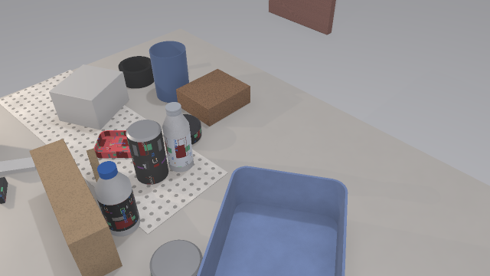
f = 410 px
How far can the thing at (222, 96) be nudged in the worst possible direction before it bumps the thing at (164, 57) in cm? 1.2 centimetres
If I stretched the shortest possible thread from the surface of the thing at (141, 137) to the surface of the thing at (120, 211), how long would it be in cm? 6.7 centimetres
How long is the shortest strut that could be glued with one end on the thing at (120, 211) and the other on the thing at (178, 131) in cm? 12.5 centimetres
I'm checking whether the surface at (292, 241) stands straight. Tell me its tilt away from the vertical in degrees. 90 degrees
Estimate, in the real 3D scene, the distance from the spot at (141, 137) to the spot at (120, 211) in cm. 14.0 centimetres
